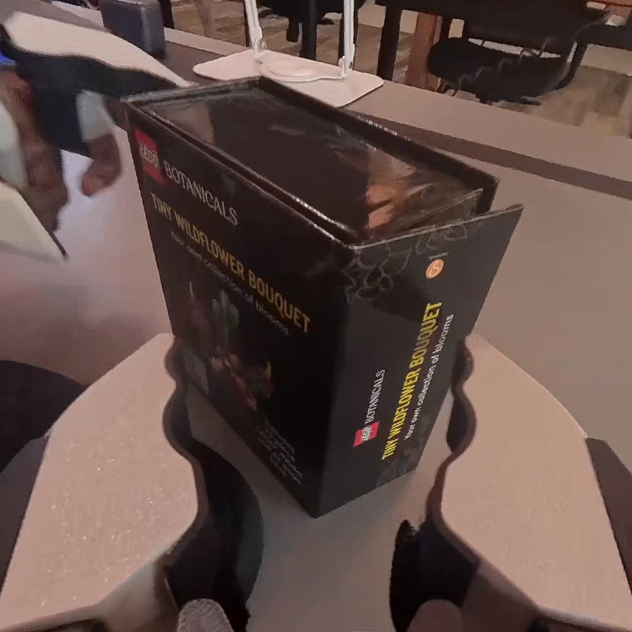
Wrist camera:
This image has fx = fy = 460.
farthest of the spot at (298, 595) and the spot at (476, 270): The spot at (298, 595)
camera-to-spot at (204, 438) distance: 21.7cm
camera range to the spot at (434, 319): 13.7cm
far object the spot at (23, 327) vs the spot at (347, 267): The spot at (23, 327)
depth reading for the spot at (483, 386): 10.1cm
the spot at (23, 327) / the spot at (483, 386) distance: 26.4cm
